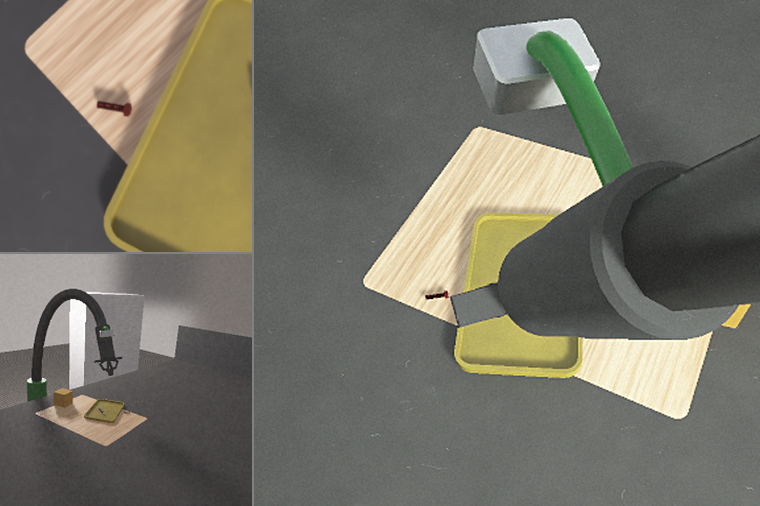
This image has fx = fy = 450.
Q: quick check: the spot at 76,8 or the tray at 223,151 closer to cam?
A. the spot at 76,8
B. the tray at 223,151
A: B. the tray at 223,151
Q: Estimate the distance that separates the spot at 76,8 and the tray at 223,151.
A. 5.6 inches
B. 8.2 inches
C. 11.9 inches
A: A. 5.6 inches
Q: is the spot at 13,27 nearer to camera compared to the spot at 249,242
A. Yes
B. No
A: B. No
